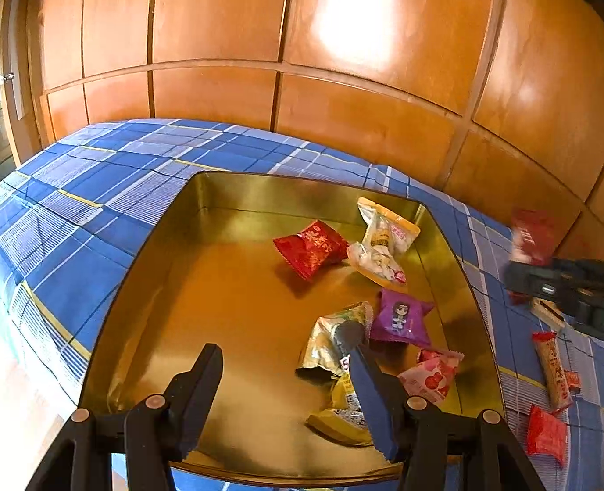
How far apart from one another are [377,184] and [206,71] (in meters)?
0.47

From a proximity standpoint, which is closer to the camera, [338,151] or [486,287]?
[486,287]

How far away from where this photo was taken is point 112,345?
14.0 cm

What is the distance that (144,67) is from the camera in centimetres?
52.5

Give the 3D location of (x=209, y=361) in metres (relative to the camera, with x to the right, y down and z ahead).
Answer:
(-0.035, 0.044, 0.091)

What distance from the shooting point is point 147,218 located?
287 mm

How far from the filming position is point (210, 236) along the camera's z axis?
27.9 cm

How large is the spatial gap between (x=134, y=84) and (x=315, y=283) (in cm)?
76.8

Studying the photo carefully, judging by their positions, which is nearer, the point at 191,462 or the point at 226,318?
the point at 191,462

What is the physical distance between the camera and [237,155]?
0.44m

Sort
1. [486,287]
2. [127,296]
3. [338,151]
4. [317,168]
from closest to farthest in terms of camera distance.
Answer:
[127,296]
[486,287]
[317,168]
[338,151]

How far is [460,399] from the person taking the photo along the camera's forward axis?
173 mm

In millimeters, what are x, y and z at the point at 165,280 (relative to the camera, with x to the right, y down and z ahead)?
(-125, 30, 224)

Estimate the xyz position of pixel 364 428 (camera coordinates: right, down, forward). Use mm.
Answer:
(40, 109, 133)

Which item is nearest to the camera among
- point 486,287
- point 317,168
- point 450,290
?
point 450,290

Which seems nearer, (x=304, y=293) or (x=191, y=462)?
(x=191, y=462)

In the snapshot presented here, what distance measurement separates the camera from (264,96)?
0.52m

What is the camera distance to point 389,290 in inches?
8.95

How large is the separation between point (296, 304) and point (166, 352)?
0.12 m

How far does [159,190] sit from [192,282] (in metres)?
0.18

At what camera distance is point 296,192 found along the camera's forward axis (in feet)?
0.99

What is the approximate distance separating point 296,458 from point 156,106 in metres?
0.81

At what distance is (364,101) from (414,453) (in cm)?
54.9
